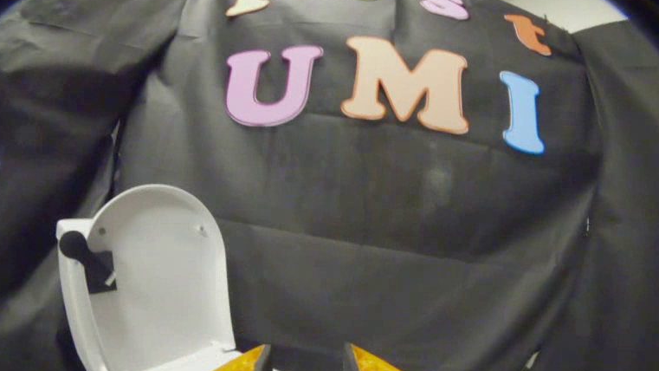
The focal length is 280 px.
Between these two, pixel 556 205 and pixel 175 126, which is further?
pixel 175 126

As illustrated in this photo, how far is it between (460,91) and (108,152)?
1077 millimetres

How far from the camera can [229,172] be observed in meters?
0.80

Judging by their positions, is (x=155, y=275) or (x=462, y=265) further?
(x=462, y=265)

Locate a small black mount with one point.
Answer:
[83, 256]

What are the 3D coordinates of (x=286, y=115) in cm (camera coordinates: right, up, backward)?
(-11.8, 23.0, -77.7)

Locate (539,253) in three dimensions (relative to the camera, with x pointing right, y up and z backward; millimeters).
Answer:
(617, -185, -639)

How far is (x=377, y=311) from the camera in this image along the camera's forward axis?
689mm

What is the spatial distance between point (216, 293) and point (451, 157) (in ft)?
2.30

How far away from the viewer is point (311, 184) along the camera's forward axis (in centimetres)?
76.5

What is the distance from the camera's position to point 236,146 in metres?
0.81

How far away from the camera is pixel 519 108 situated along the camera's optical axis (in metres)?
0.66

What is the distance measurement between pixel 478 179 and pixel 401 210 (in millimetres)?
232

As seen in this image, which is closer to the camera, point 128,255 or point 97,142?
point 128,255

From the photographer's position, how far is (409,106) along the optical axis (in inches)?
27.89

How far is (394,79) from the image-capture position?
0.72m

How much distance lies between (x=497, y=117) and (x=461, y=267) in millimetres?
487

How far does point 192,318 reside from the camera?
522 millimetres
